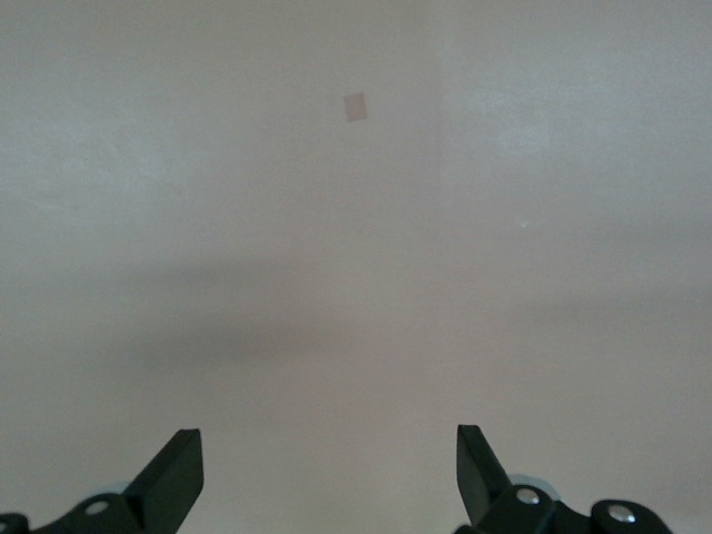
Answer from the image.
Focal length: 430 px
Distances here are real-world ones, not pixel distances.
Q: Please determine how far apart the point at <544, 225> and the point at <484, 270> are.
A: approx. 90 mm
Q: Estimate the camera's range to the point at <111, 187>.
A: approx. 521 mm
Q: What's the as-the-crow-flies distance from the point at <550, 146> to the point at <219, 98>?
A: approx. 390 mm
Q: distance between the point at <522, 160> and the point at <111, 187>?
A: approx. 495 mm
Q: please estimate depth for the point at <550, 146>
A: approx. 503 mm
